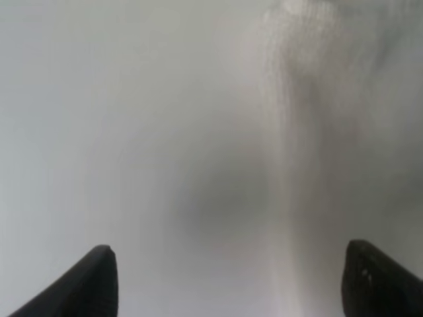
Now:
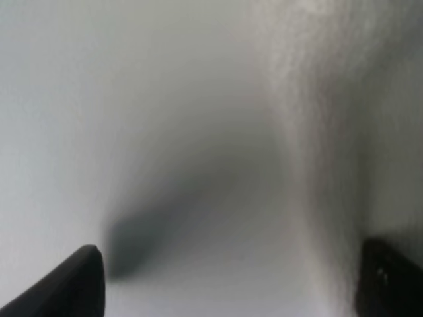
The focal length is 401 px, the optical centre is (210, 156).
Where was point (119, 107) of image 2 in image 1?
[151, 81]
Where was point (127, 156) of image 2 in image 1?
[149, 120]
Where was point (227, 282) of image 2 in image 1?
[207, 233]
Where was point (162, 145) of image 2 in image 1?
[178, 116]
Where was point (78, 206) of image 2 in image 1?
[102, 153]
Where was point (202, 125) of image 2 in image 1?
[210, 106]
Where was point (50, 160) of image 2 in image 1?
[87, 112]
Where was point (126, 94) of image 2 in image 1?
[158, 72]
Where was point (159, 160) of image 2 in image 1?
[173, 127]
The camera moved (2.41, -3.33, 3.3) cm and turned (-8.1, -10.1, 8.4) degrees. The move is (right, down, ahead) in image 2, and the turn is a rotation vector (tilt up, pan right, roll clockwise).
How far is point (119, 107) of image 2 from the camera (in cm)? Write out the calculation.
In image 1: (151, 81)
Lens distortion: small
Corrected for the turn = (151, 81) rotated by (8.1, 10.1, -8.4) degrees = (206, 26)
Shift in x = 206 − 119 = 87 px
Pixels from centre = 206 − 210 = -4 px
Depth = (focal length × move right − pixels from centre × move ahead) / shift = (401 × 2.41 − (-4) × 3.3) / 87 = (966.41 − (-13.2)) / 87 = 979.61 / 87 = 11.3 cm
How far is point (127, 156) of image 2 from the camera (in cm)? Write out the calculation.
In image 1: (149, 120)
Lens distortion: small
Corrected for the turn = (149, 120) rotated by (8.1, 10.1, -8.4) degrees = (211, 67)
Shift in y = 67 − 156 = -89 px
Pixels from centre = 67 − 156 = -89 px
Depth = (focal length × move down − pixels from centre × move ahead) / shift = (401 × (-3.33) − (-89) × 3.3) / (-89) = (-1335.33 − (-293.7)) / (-89) = -1041.63 / (-89) = 11.7 cm
